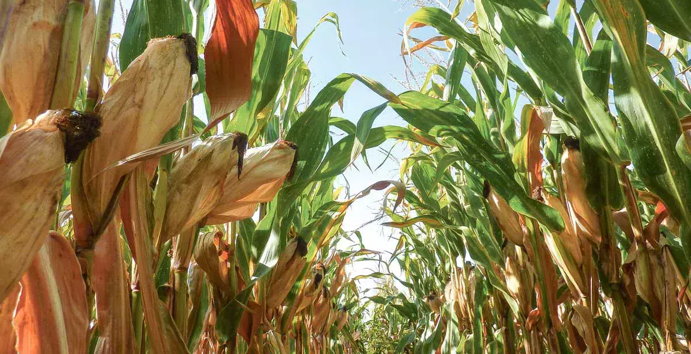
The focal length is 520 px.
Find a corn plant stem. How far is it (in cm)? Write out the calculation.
Pixel: (182, 275)
Edge pixels: (180, 332), (184, 231)
Apparent size = sqrt((184 - 180)**2 + (332 - 231)**2) = 101 px
Actual size ~ 16.9 cm
Depth = focal length * actual size / apparent size = 520 * 16.9 / 101 = 87.0 cm
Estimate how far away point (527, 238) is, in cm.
123.6
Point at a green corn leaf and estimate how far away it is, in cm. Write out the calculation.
Pixel: (474, 152)
Edge pixels: (404, 92), (563, 228)
Apparent size = sqrt((563 - 404)**2 + (228 - 92)**2) = 209 px
Actual size ~ 46.9 cm
Depth = focal length * actual size / apparent size = 520 * 46.9 / 209 = 116.7 cm
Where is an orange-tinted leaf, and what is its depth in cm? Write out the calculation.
Pixel: (531, 144)
Edge pixels: (530, 189), (531, 104)
Apparent size = sqrt((531 - 530)**2 + (189 - 104)**2) = 85 px
Actual size ~ 18.8 cm
Depth = focal length * actual size / apparent size = 520 * 18.8 / 85 = 115.0 cm
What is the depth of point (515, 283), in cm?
131.6
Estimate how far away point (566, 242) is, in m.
1.08
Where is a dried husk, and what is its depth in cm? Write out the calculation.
Pixel: (135, 118)
Edge pixels: (75, 227), (184, 37)
Apparent size = sqrt((184 - 75)**2 + (227 - 37)**2) = 219 px
Actual size ~ 25.8 cm
Depth = focal length * actual size / apparent size = 520 * 25.8 / 219 = 61.3 cm
